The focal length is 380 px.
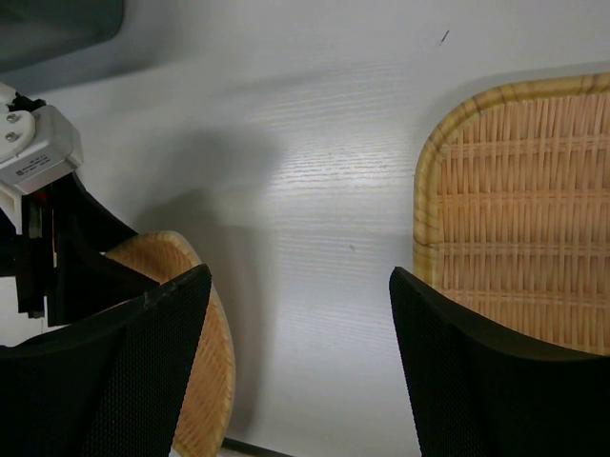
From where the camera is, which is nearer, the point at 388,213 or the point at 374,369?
the point at 388,213

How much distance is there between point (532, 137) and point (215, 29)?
0.842 feet

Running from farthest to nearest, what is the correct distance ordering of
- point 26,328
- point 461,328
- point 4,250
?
point 26,328 > point 4,250 > point 461,328

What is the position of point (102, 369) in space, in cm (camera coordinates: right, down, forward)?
(-4.3, 2.9, 7.5)

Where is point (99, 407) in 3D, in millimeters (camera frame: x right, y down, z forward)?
(-43, 36, 74)

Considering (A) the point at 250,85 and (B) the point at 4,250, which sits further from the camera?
(A) the point at 250,85

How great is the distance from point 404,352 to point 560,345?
165 millimetres

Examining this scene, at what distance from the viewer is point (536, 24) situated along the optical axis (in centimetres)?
22.5

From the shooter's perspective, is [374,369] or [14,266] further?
[374,369]

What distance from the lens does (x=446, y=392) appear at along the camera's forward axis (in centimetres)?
8.7

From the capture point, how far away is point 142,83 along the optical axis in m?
0.348

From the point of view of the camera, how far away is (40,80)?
402 millimetres

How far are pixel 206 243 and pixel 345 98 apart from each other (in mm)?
177

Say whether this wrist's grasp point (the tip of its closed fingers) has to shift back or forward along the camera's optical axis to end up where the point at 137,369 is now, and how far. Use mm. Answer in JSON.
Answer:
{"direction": "back", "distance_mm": 59}

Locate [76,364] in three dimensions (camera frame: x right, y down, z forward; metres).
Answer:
(-0.043, 0.025, 0.067)

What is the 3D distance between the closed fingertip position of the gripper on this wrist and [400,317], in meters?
0.043

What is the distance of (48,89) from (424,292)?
1.513 ft

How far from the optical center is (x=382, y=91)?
0.266m

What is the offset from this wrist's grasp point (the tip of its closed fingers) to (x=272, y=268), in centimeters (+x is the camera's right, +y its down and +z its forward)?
(-3.0, 1.8, 17.1)

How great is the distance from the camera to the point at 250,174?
1.037 feet

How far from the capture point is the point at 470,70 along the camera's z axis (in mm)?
242

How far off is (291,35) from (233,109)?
0.075m

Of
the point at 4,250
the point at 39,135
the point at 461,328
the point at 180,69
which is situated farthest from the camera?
the point at 180,69

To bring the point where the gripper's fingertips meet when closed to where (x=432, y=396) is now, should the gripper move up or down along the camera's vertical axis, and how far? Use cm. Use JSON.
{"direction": "down", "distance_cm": 2.6}

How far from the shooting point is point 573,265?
225 mm

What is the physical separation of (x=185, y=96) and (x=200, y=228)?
0.388ft

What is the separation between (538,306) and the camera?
0.234m
